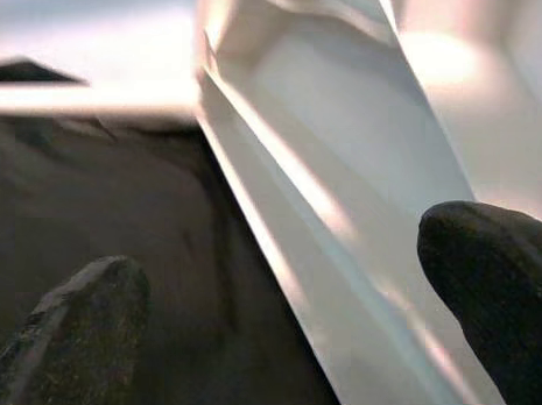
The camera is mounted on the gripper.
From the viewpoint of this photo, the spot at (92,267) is nine centimetres away.
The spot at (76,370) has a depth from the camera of six centimetres.
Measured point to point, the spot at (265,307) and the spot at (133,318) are nineteen centimetres apart.
